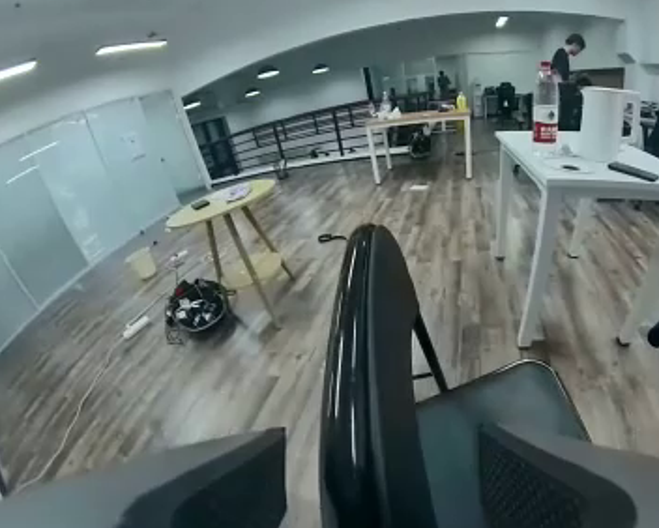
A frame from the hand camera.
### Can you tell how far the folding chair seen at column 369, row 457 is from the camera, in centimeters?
8.9 centimeters.

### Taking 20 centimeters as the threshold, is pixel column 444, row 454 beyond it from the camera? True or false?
True.

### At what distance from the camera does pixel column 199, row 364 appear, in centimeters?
146.9 centimeters.

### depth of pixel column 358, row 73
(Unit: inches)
192.1 inches.

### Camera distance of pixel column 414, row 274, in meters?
1.647 meters.

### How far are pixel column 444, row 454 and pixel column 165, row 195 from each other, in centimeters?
599.3 centimeters.

